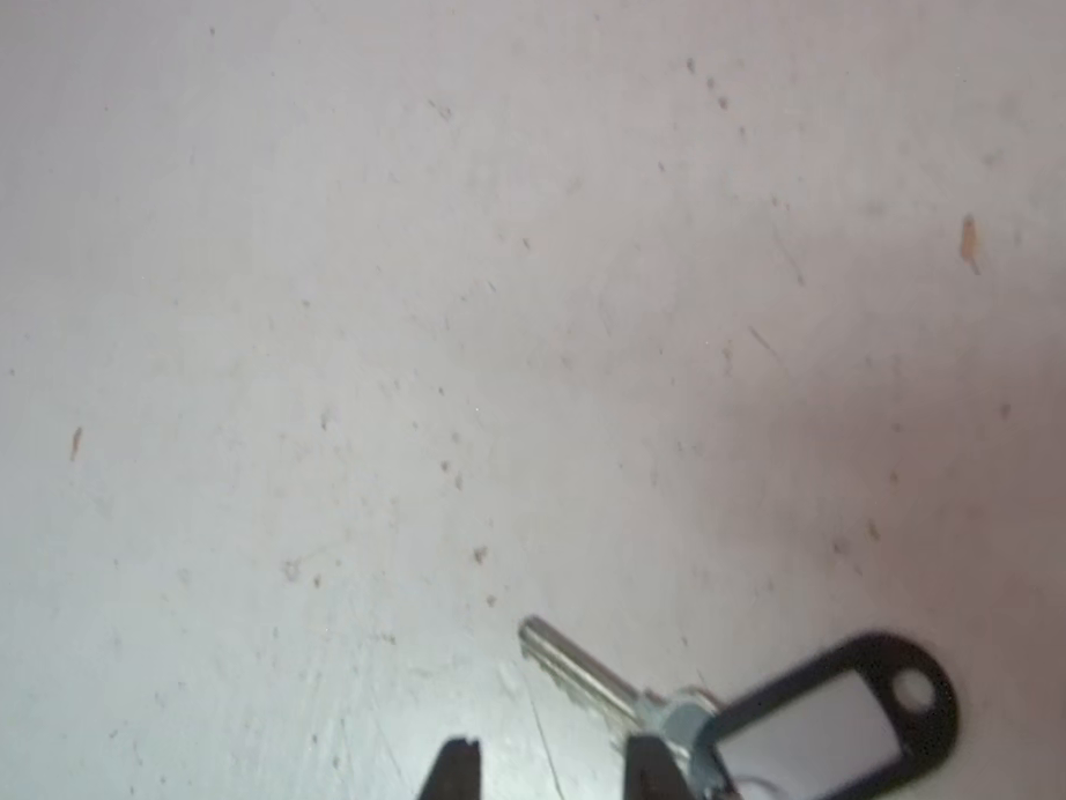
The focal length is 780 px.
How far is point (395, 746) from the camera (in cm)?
17.6
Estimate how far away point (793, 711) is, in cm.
14.0
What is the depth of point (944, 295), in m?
0.139
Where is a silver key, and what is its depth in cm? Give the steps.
Position in the image: (589, 689)
Opposite edges: (526, 656), (698, 732)
Apparent size = √((698 − 526)² + (732 − 656)²) = 188 px
Physical size ≈ 3.8 cm
Distance from the camera = focal length × physical size / apparent size = 780 × 3.8 / 188 = 15.8 cm
